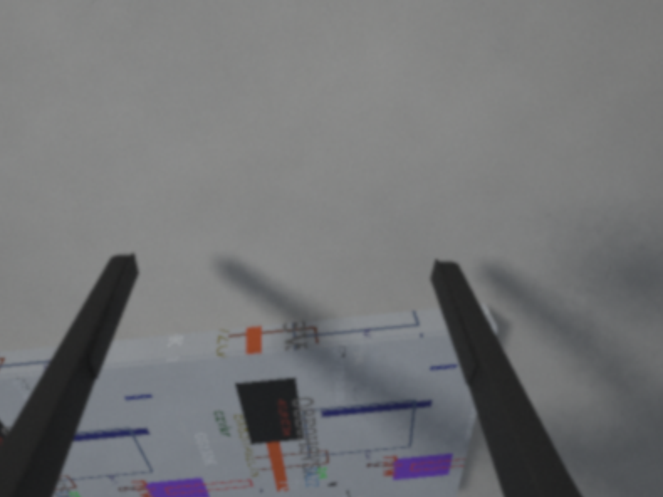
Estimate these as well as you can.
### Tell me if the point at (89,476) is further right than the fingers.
No.

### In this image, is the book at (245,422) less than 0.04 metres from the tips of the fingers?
No.

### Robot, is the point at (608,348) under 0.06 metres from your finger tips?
No.

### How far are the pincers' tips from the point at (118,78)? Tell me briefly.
The distance separating the point at (118,78) from the fingertips is 0.062 metres.

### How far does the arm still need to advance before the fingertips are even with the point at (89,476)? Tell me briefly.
The approach-axis offset between the TCP and the point at (89,476) is 0.005 metres.

